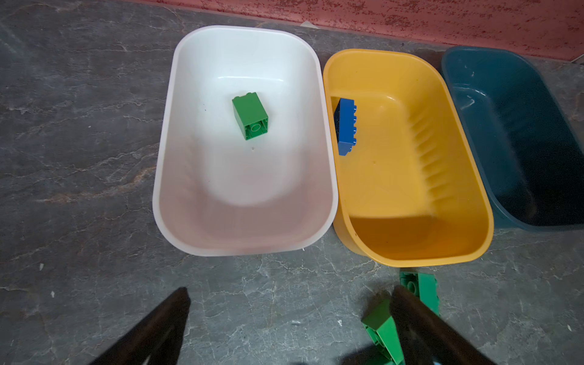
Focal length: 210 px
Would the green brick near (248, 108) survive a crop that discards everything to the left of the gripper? no
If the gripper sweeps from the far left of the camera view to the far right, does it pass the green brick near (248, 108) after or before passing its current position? before
